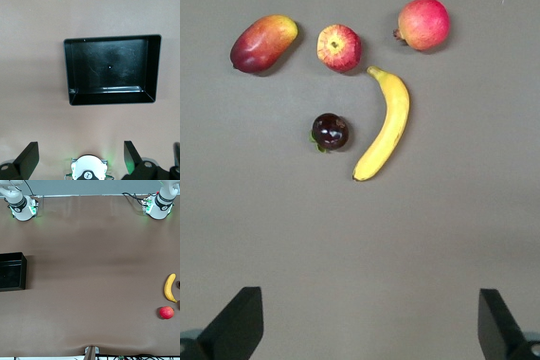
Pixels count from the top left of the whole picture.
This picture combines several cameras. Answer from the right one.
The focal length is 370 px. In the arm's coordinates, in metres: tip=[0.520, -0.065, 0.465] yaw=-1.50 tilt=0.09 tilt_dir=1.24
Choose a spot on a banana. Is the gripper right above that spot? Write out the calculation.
Banana: pixel (386, 122)
Where the gripper would land: (412, 190)
Error right in the image ≈ -0.038 m
Error up in the image ≈ 0.114 m
Image right, in the arm's axes = (cos(yaw), sin(yaw)) = (cos(-1.50), sin(-1.50)) = (0.071, -0.997)
Image up, in the arm's axes = (-sin(yaw), cos(yaw)) = (0.997, 0.071)
Move = error right × image right + error up × image up = -0.038 × (0.071, -0.997) + 0.114 × (0.997, 0.071) = (0.111, 0.046) m
New position = tip + move = (0.520, -0.065) + (0.111, 0.046) = (0.631, -0.019) m
Length of the move = √(0.111² + 0.046²) = 0.120 m
Lined up (within 0.02 m)? 0.120 ≥ 0.02, so no
